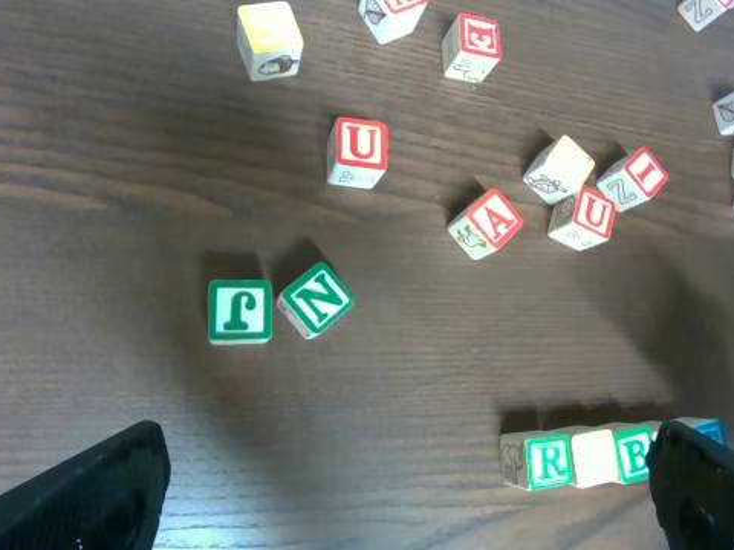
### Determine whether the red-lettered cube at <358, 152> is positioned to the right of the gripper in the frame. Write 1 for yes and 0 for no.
0

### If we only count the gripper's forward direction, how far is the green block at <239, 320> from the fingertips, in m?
0.141 m

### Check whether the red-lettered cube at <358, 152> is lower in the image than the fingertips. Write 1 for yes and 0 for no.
0

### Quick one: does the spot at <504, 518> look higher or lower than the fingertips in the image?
lower

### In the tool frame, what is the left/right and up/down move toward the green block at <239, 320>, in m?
0.082 m to the left; 0.056 m down

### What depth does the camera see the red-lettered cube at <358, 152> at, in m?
0.286 m

